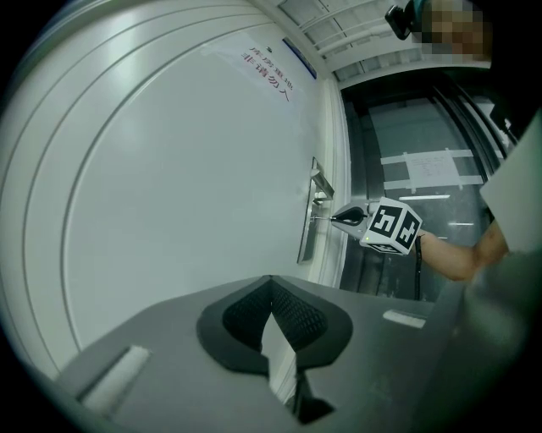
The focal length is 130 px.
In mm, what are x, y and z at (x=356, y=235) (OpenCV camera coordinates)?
(181, 47, 243)

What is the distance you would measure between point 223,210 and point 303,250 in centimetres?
23.2

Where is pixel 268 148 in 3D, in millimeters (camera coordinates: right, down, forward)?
(-9, -138, 254)

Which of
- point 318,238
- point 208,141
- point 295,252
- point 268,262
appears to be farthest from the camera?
point 318,238

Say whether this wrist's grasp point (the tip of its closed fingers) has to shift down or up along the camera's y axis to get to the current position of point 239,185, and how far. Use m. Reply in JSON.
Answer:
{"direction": "up", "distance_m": 0.100}

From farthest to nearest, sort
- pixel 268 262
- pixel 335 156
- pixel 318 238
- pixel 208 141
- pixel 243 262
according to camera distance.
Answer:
pixel 335 156, pixel 318 238, pixel 268 262, pixel 243 262, pixel 208 141

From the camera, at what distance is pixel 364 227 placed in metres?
0.233

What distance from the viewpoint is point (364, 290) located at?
505 millimetres

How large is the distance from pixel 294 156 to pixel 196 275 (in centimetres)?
33.2

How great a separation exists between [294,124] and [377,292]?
2.636ft

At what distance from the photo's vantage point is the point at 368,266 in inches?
20.94

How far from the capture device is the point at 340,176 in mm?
449

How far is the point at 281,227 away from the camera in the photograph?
280mm

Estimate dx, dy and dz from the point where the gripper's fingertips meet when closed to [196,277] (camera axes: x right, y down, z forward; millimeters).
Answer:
(-117, 40, 48)

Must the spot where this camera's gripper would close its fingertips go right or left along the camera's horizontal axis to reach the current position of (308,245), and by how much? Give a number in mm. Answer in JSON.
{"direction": "right", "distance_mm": 93}

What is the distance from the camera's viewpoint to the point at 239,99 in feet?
0.657

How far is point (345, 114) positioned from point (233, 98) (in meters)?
1.033

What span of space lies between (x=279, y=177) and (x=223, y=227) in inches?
6.38

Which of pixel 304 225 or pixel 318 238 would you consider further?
pixel 318 238

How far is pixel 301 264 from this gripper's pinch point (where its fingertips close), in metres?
0.251

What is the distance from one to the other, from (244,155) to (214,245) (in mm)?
162

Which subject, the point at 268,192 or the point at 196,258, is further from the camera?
the point at 268,192

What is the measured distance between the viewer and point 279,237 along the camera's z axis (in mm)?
276

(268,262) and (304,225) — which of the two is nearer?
(268,262)

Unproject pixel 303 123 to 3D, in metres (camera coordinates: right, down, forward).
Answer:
(0.102, -0.291, 0.359)

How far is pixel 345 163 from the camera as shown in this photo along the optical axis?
0.483 metres

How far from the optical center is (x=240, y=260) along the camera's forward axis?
208 millimetres
